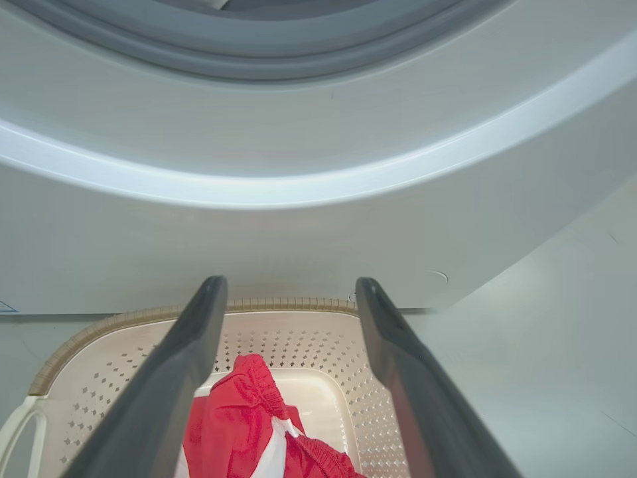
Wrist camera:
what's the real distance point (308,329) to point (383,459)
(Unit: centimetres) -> 11.9 centimetres
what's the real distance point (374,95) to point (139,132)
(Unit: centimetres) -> 11.4 centimetres
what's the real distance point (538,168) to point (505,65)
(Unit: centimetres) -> 7.1 centimetres
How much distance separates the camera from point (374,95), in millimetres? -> 153 millimetres
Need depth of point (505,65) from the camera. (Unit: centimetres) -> 14.7 centimetres
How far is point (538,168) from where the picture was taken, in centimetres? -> 19.1 centimetres
